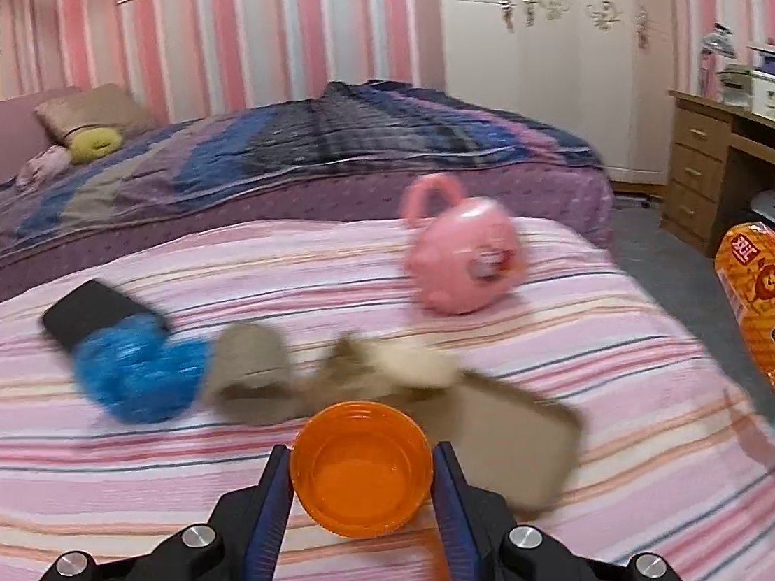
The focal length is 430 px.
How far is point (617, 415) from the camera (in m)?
0.214
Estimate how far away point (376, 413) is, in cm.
12.2
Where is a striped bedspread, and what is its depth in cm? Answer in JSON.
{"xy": [81, 507], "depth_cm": 19.4}
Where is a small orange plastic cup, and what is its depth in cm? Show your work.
Location: (361, 465)
Endpoints: (361, 402), (361, 539)
Size in pixels = 539 - 402 = 137 px
Real size: about 3.9 cm
Distance from the camera = focal length * real size / size in pixels = 430 * 3.9 / 137 = 12.2 cm
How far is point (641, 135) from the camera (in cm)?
200.2
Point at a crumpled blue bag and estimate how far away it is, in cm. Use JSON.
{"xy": [137, 368], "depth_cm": 23.5}
